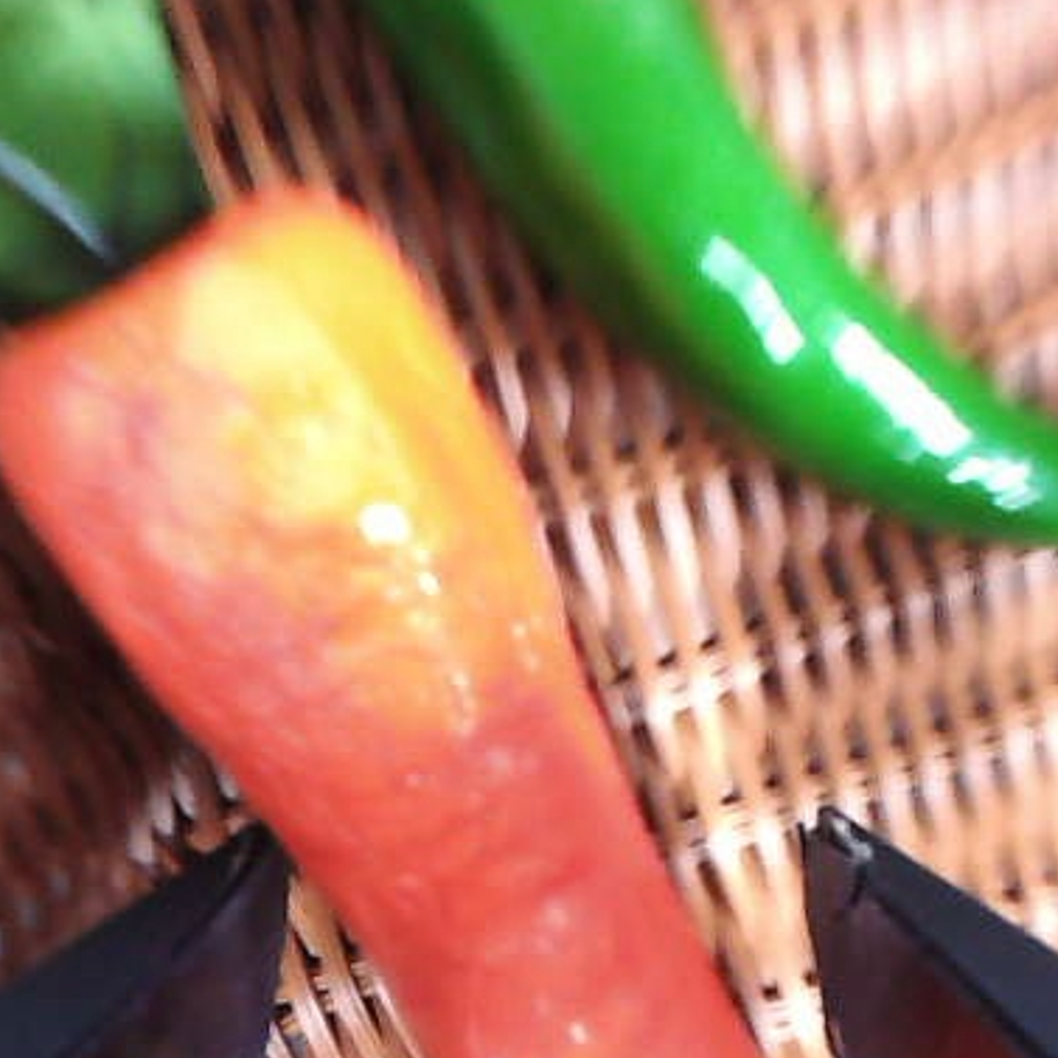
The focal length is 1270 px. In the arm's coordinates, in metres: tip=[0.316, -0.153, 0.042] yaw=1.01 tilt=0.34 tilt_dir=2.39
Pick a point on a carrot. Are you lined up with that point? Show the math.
Carrot: pixel (394, 736)
Going straight down, the gripper lands at: (539, 812)
Gap right in the picture ≈ -0.015 m
Gap up in the picture ≈ 0.015 m
Picture right, in the arm's axes = (cos(yaw), sin(yaw)) = (cos(1.01), sin(1.01)) = (0.532, 0.847)
Picture up, in the arm's axes = (-sin(yaw), cos(yaw)) = (-0.847, 0.532)
Move = gap right × picture right + gap up × picture up = -0.015 × (0.532, 0.847) + 0.015 × (-0.847, 0.532) = (-0.021, -0.005) m
Target = tip + move = (0.316, -0.153) + (-0.021, -0.005) = (0.295, -0.158) m
Length of the move = √((-0.021)² + (-0.005)²) = 0.022 m
Lined up (within 0.02 m)? 0.022 ≥ 0.02, so no
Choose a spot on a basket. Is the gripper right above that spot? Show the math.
Basket: pixel (980, 683)
Going straight down, the gripper lands at: (539, 812)
Gap right in the picture ≈ 0.054 m
Gap up in the picture ≈ 0.015 m
Picture right, in the arm's axes = (cos(yaw), sin(yaw)) = (cos(1.01), sin(1.01)) = (0.532, 0.847)
Picture up, in the arm's axes = (-sin(yaw), cos(yaw)) = (-0.847, 0.532)
Move = gap right × picture right + gap up × picture up = 0.054 × (0.532, 0.847) + 0.015 × (-0.847, 0.532) = (0.016, 0.054) m
Target = tip + move = (0.316, -0.153) + (0.016, 0.054) = (0.332, -0.099) m
Length of the move = √(0.016² + 0.054²) = 0.056 m
Lined up (within 0.02 m)? 0.056 ≥ 0.02, so no
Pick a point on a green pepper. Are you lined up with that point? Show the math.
Green pepper: pixel (756, 290)
Going straight down, the gripper lands at: (539, 812)
Gap right in the picture ≈ 0.020 m
Gap up in the picture ≈ 0.058 m
Picture right, in the arm's axes = (cos(yaw), sin(yaw)) = (cos(1.01), sin(1.01)) = (0.532, 0.847)
Picture up, in the arm's axes = (-sin(yaw), cos(yaw)) = (-0.847, 0.532)
Move = gap right × picture right + gap up × picture up = 0.020 × (0.532, 0.847) + 0.058 × (-0.847, 0.532) = (-0.038, 0.048) m
Target = tip + move = (0.316, -0.153) + (-0.038, 0.048) = (0.278, -0.105) m
Length of the move = √((-0.038)² + 0.048²) = 0.061 m
Lined up (within 0.02 m)? 0.061 ≥ 0.02, so no
